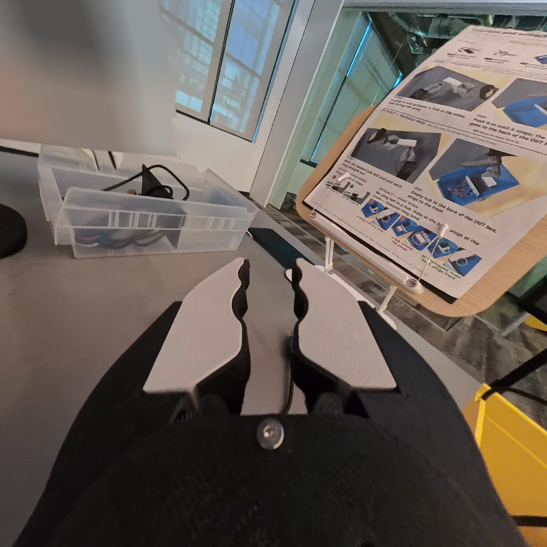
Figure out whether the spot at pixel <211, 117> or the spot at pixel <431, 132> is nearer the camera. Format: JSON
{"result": "spot at pixel <431, 132>"}
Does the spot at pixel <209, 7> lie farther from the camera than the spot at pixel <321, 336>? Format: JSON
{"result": true}
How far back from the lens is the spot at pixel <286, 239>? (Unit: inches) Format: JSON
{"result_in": 26.0}
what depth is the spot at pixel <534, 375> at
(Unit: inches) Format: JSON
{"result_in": 89.9}
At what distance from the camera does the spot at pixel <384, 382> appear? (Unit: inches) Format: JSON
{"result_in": 2.5}
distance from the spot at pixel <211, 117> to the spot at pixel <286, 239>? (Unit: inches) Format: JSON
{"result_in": 112.5}
